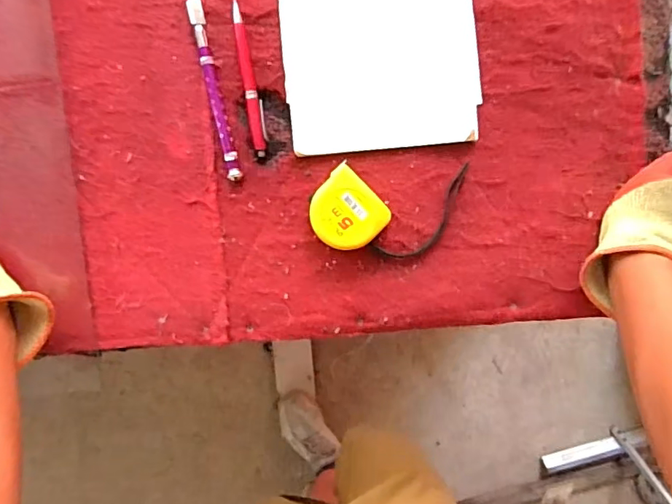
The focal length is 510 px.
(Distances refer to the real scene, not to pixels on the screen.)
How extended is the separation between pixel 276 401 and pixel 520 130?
106.6cm

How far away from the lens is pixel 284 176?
49.0 centimetres

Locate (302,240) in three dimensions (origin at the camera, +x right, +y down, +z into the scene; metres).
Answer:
(-0.033, -0.011, 0.497)

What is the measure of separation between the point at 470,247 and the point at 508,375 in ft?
3.363

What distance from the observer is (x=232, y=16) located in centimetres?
46.9

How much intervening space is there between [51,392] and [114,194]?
1013 mm

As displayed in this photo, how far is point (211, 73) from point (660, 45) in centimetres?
44.0

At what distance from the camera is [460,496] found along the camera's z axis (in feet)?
4.639

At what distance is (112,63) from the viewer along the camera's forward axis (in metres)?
0.477

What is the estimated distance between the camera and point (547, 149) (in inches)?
19.39

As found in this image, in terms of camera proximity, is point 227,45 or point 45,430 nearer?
point 227,45

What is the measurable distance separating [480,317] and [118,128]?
39.7 centimetres

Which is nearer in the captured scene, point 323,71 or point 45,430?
point 323,71

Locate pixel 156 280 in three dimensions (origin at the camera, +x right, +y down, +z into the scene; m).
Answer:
(-0.174, 0.028, 0.494)

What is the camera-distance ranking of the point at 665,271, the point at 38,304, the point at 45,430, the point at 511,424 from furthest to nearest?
1. the point at 511,424
2. the point at 45,430
3. the point at 38,304
4. the point at 665,271

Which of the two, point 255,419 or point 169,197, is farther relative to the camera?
point 255,419

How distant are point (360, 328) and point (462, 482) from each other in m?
1.110

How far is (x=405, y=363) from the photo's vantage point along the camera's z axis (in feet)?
4.533

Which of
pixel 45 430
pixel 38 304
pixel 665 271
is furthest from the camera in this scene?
pixel 45 430

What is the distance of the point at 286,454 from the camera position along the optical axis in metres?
1.367

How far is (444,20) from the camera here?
0.486 m

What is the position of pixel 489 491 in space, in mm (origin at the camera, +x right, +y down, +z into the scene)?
(428, 670, 1415)

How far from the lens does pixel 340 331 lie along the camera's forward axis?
50.8 centimetres
